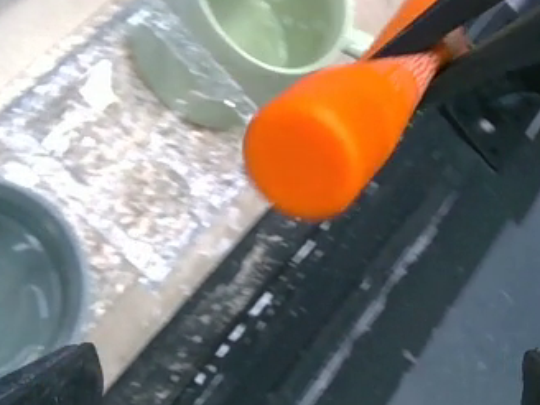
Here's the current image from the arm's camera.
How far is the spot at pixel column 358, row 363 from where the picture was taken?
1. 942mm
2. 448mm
2
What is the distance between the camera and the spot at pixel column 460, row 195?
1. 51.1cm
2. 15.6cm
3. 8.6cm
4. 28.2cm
1
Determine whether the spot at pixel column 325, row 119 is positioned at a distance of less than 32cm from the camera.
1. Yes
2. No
1
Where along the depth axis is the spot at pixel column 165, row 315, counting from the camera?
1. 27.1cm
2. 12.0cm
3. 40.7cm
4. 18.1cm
3
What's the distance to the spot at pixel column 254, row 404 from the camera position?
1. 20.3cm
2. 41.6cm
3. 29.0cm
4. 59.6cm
2
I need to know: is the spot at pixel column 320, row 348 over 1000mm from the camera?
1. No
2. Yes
1
